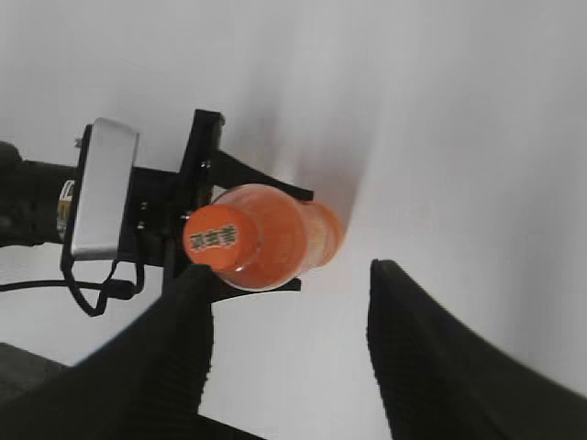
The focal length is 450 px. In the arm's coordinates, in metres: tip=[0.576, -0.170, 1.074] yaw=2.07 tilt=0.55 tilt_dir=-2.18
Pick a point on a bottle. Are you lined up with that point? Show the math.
Bottle: pixel (260, 237)
Going straight down, the gripper lands at: (371, 248)
Error right in the image ~ -0.037 m
Error up in the image ~ 0.014 m
Image right, in the arm's axes = (cos(yaw), sin(yaw)) = (cos(2.07), sin(2.07)) = (-0.479, 0.878)
Image up, in the arm's axes = (-sin(yaw), cos(yaw)) = (-0.878, -0.479)
Move = error right * image right + error up * image up = -0.037 * (-0.479, 0.878) + 0.014 * (-0.878, -0.479) = (0.005, -0.039) m
New position = tip + move = (0.576, -0.170) + (0.005, -0.039) = (0.581, -0.209) m
Distance to move = sqrt(0.005**2 + (-0.039)**2) = 0.039 m
Lined up (within 0.02 m)? 0.039 >= 0.02, so no
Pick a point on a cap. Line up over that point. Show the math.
Cap: pixel (221, 236)
Going straight down, the gripper lands at: (371, 248)
Error right in the image ~ -0.048 m
Error up in the image ~ 0.016 m
Image right, in the arm's axes = (cos(yaw), sin(yaw)) = (cos(2.07), sin(2.07)) = (-0.479, 0.878)
Image up, in the arm's axes = (-sin(yaw), cos(yaw)) = (-0.878, -0.479)
Move = error right * image right + error up * image up = -0.048 * (-0.479, 0.878) + 0.016 * (-0.878, -0.479) = (0.009, -0.050) m
New position = tip + move = (0.576, -0.170) + (0.009, -0.050) = (0.585, -0.220) m
Distance to move = sqrt(0.009**2 + (-0.050)**2) = 0.051 m
Already lined up (within 0.02 m)? 0.051 >= 0.02, so no
